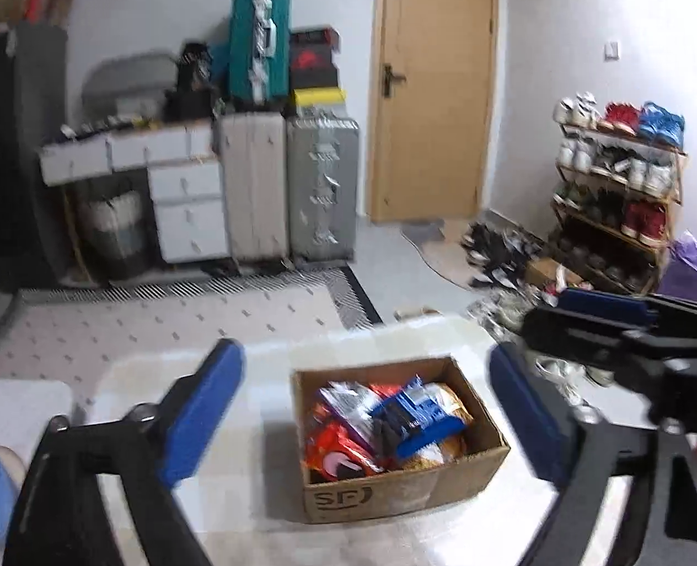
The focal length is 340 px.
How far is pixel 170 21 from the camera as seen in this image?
1.390 metres

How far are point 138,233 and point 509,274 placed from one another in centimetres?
210.9

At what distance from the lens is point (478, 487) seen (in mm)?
327

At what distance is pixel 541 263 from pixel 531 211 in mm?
796

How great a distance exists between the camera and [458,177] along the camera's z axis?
2526 mm

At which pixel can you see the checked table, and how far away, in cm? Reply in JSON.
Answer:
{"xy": [243, 461], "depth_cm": 38.5}

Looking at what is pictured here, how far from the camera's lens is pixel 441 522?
314 mm

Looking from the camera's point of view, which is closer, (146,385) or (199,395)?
(199,395)

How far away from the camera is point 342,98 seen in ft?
5.390

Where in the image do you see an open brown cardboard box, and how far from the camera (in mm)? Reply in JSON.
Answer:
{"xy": [403, 497], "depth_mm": 303}

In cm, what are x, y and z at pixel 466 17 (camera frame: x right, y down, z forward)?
(87.8, -199.3, 187.9)

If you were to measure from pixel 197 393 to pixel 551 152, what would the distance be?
2564 mm

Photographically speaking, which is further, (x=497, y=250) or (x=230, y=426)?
(x=497, y=250)

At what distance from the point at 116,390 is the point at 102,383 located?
0.038m

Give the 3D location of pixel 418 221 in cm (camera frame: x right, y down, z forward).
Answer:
(55.2, -48.3, 263.2)

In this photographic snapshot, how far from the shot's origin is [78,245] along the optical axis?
1516 mm

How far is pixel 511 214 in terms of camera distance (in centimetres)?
250.9

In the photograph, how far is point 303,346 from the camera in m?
0.599

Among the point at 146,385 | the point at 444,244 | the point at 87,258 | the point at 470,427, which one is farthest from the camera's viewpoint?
the point at 444,244
